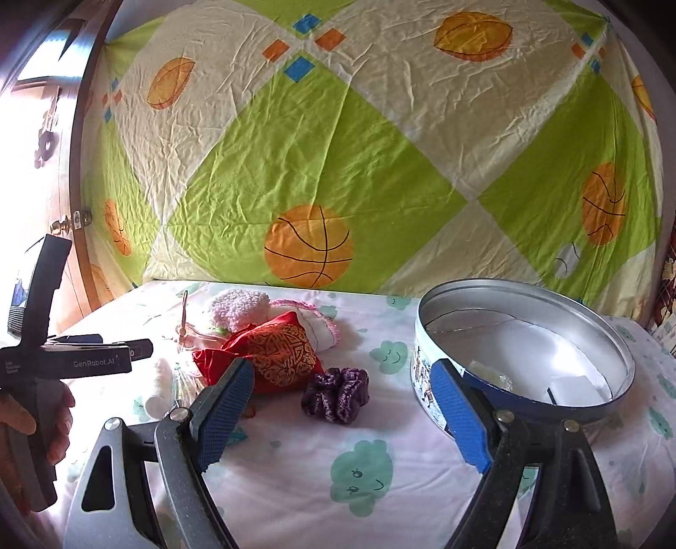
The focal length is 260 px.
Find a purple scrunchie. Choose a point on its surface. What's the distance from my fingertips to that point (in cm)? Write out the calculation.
Where the fingertips would meet: pixel (343, 362), depth ≈ 12.9 cm
Purple scrunchie: pixel (334, 395), depth ≈ 20.2 cm
Forward = object depth - fingertip depth = 20.2 - 12.9 = 7.3 cm
Right of the fingertips ≈ -0.6 cm
Down from the fingertips ≈ 5.0 cm
Straight-line distance = sqrt(forward^2 + right^2 + down^2) = sqrt(7.3^2 + (-0.6)^2 + 5.0^2) = 8.9 cm
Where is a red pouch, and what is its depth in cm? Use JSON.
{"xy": [282, 357], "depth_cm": 22.2}
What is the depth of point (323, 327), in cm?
31.2
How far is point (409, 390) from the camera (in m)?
0.237
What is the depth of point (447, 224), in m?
0.360
